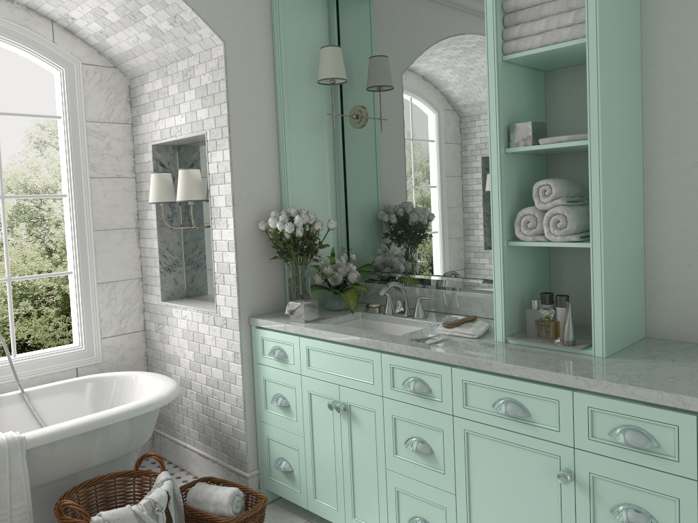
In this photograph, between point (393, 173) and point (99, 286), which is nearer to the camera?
point (393, 173)

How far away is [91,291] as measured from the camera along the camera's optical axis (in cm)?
414

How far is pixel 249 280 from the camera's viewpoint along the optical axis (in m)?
3.61

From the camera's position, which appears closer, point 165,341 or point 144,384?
point 144,384

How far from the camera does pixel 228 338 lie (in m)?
3.64

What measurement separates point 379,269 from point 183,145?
163 centimetres

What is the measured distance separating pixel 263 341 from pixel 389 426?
3.31 feet

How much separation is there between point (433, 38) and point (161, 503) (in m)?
2.75

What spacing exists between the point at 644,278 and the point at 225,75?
244cm

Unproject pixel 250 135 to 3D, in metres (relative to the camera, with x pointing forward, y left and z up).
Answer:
(3.60, 0.59, 0.60)

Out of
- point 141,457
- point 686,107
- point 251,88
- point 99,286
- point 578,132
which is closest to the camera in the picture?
point 686,107

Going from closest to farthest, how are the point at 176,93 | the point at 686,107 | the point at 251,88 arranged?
1. the point at 686,107
2. the point at 251,88
3. the point at 176,93

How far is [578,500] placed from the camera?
7.25 feet

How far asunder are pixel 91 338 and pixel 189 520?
1.58 metres

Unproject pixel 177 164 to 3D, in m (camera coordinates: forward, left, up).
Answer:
(4.28, 1.22, 0.51)

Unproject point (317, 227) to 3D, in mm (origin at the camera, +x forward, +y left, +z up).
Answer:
(3462, 182, 52)

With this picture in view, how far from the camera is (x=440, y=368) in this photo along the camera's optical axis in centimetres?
262

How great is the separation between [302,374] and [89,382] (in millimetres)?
1509

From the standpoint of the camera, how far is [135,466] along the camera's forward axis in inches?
122

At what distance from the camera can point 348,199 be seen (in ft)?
13.0

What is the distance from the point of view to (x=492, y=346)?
2645 mm

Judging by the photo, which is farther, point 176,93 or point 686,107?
point 176,93

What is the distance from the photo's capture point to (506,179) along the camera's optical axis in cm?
270
